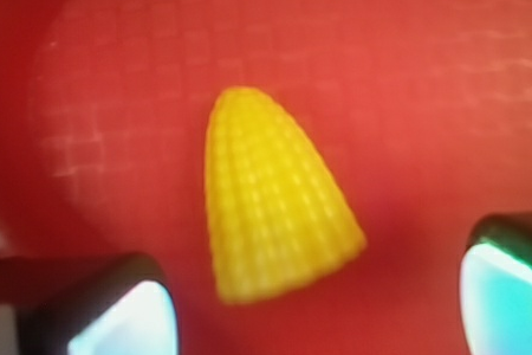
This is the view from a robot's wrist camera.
The span of the corn from edge to edge is 0.026 m.
